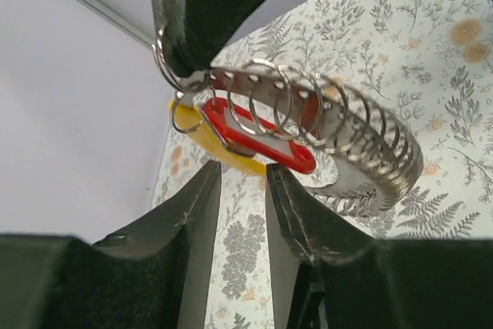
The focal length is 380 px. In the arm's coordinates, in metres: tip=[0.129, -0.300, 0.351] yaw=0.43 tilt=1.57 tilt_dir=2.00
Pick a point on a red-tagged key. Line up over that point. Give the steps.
Red-tagged key: at (290, 154)
Going straight down, the gripper lands at: (487, 321)
Offset right in the picture ≈ 0.024 m (measured in the arm's xy plane; from this camera angle, the point appears left of the landing spot)
Offset up in the picture ≈ -0.005 m (measured in the arm's xy plane; from this camera angle, the point appears above the landing spot)
Picture right, in the arm's axes = (cos(yaw), sin(yaw)) = (cos(0.43), sin(0.43)) = (0.909, 0.417)
Picture up, in the arm's axes = (-sin(yaw), cos(yaw)) = (-0.417, 0.909)
Move = offset right * picture right + offset up * picture up = 0.024 * (0.909, 0.417) + (-0.005) * (-0.417, 0.909) = (0.024, 0.005) m
New position = tip + move = (0.129, -0.300) + (0.024, 0.005) = (0.153, -0.295) m
Distance to move = sqrt(0.024^2 + 0.005^2) = 0.025 m
Lined up before the move (within 0.02 m)? 0.025 >= 0.02, so no
